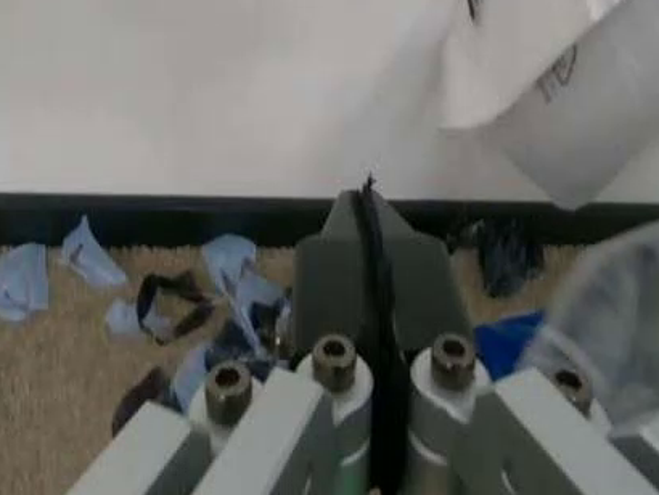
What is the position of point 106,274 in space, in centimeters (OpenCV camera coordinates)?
(-19.4, 1.7, 44.8)

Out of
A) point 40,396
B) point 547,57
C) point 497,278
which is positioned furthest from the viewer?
point 497,278

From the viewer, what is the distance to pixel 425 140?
1.487 ft

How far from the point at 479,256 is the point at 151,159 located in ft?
1.082

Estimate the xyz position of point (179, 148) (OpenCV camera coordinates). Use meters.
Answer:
(-0.123, -0.061, 0.420)

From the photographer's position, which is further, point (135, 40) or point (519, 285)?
point (519, 285)

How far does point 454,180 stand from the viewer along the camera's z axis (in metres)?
0.495

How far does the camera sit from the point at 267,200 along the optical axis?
1.555 feet

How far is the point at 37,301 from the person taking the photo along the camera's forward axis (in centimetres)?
43.3

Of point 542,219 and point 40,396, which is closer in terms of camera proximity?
point 40,396

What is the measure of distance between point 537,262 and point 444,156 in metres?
0.159

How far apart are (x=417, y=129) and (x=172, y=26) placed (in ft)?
0.686

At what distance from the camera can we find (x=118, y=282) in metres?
0.452

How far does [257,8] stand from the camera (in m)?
0.348

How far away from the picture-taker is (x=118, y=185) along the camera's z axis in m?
0.436

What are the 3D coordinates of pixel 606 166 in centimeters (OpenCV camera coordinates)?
(16.4, -3.6, 31.0)

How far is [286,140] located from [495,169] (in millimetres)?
202

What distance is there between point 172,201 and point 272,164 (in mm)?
92

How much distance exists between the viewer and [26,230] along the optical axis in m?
0.437

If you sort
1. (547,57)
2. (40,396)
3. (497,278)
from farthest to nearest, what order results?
(497,278) → (40,396) → (547,57)

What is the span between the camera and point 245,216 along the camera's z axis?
1.551 feet

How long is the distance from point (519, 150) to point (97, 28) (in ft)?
0.939

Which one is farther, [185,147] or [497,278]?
[497,278]
